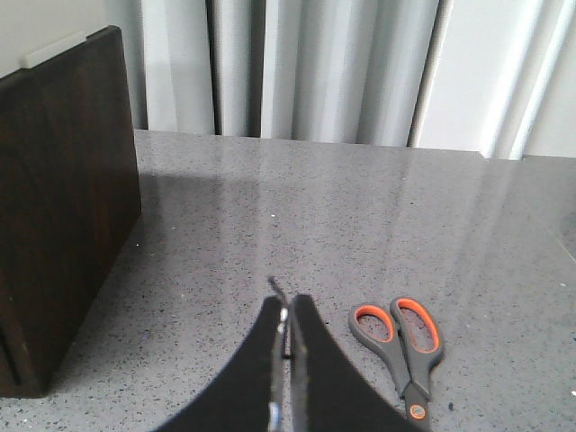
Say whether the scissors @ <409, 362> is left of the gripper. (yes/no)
no

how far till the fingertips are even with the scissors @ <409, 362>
That'd be 18.7 centimetres.

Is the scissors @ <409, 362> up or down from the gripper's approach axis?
You'd move down.

